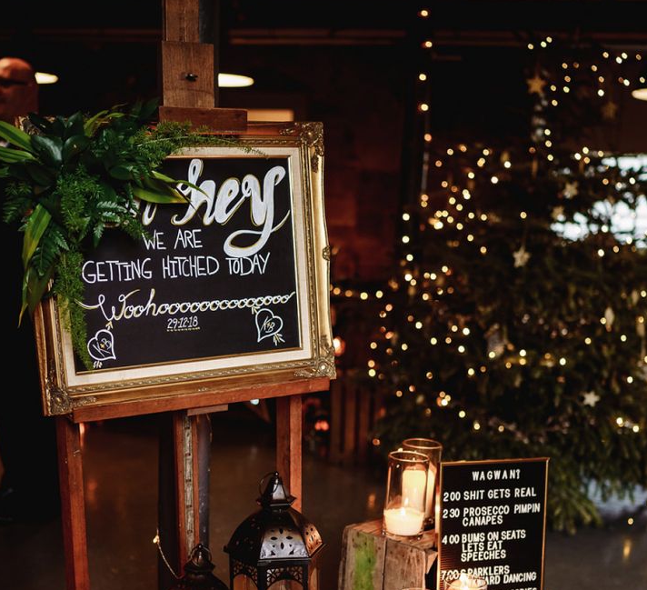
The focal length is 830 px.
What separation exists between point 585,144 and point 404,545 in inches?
99.9

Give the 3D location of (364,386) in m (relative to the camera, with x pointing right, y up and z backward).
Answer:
(0.23, -0.52, -4.70)

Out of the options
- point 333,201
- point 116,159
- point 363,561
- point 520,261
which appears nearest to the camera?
point 116,159

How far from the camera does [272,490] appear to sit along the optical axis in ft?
6.92

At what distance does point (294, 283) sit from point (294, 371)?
9.8 inches

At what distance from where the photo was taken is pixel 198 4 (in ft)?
7.42

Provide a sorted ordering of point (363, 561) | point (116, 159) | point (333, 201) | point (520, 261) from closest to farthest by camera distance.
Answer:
point (116, 159)
point (363, 561)
point (520, 261)
point (333, 201)

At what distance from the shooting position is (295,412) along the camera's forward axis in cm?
241

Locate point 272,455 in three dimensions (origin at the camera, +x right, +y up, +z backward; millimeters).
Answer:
(-317, -986, -5111)

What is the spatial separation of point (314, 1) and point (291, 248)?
13.8 feet

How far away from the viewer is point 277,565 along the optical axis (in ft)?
6.79

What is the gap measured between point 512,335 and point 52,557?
7.66 ft

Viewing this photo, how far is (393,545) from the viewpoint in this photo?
2409mm

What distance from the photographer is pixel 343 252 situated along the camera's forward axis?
25.0ft

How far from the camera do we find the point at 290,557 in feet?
6.80

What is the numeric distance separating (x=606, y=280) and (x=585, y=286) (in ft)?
0.45

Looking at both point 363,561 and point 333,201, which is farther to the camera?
point 333,201

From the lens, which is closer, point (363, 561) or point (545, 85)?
point (363, 561)

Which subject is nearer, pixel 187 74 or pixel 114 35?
pixel 187 74

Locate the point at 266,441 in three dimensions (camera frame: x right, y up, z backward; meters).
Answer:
(-0.37, -0.95, -5.38)

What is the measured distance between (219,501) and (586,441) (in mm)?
1849

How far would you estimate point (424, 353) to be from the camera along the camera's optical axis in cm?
418

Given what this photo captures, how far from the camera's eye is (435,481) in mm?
2611
